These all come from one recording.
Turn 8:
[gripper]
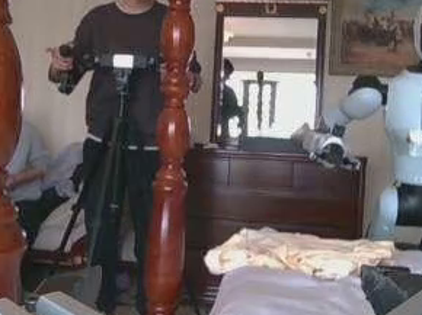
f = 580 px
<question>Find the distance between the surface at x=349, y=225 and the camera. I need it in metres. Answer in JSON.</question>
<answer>{"answer_m": 3.26}</answer>
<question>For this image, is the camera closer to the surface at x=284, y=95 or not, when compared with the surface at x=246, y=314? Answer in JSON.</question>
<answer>{"answer": false}</answer>
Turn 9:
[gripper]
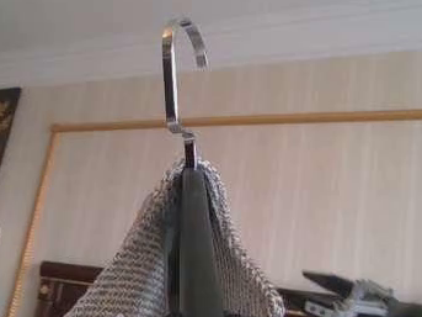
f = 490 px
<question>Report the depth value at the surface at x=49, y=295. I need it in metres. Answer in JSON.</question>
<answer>{"answer_m": 2.31}</answer>
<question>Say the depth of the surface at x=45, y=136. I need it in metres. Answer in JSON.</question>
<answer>{"answer_m": 2.84}</answer>
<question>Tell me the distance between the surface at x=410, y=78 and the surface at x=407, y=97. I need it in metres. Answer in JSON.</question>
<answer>{"answer_m": 0.09}</answer>
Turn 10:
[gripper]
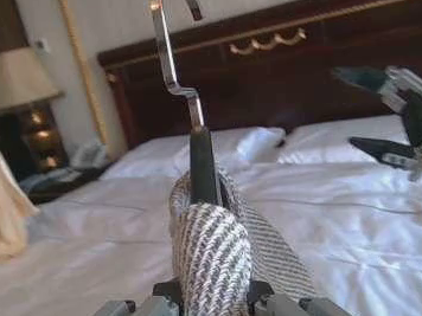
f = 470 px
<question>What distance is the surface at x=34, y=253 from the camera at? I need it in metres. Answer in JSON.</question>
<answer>{"answer_m": 1.61}</answer>
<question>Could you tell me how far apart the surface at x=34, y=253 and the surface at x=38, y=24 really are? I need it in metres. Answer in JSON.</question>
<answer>{"answer_m": 1.70}</answer>
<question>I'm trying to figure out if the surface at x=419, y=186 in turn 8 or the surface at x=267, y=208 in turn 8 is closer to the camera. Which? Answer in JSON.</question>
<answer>{"answer": "surface at x=419, y=186 in turn 8"}</answer>
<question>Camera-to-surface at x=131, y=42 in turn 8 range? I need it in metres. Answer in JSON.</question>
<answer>{"answer_m": 2.30}</answer>
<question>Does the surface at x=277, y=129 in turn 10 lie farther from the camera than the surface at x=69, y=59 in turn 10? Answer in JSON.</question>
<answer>{"answer": false}</answer>
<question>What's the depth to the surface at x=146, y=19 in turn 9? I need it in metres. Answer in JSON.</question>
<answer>{"answer_m": 2.67}</answer>
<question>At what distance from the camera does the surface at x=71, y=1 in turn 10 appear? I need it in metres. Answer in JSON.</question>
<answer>{"answer_m": 2.63}</answer>
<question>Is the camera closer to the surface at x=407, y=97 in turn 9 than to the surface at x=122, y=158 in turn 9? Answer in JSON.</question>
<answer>{"answer": true}</answer>
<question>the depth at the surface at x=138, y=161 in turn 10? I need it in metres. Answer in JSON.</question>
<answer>{"answer_m": 2.26}</answer>
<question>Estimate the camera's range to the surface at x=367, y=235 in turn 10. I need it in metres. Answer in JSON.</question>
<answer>{"answer_m": 1.11}</answer>
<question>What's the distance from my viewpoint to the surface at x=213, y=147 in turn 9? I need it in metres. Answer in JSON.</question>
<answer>{"answer_m": 2.38}</answer>
